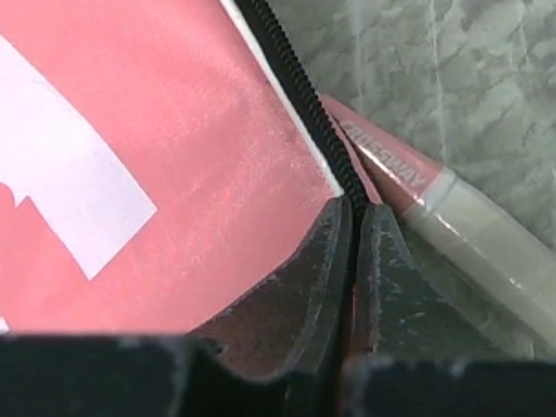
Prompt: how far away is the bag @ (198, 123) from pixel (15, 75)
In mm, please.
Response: About 60 mm.

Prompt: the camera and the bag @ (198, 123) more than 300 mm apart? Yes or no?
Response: No.

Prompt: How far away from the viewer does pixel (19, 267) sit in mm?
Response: About 234 mm.

